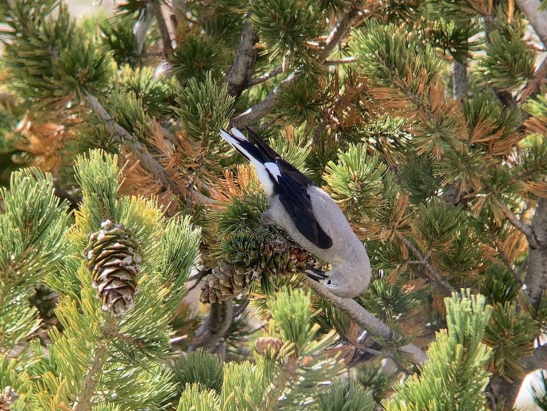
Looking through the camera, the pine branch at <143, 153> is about 41 inches away.
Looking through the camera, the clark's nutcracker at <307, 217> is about 42 inches away.
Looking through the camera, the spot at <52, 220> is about 28 inches away.
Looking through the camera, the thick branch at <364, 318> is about 41 inches away.
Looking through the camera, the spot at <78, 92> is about 41 inches away.
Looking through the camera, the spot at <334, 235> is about 41 inches away.
